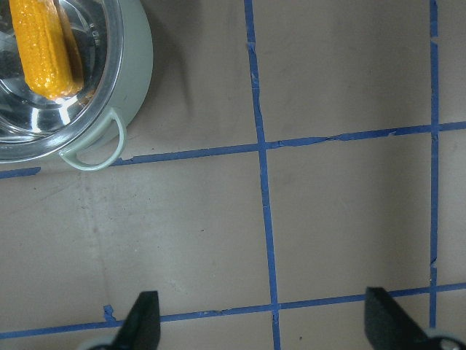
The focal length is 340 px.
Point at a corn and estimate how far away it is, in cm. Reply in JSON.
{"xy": [46, 50], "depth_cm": 34.3}
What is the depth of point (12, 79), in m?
0.39
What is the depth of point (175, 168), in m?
0.46
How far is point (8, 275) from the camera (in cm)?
47.8
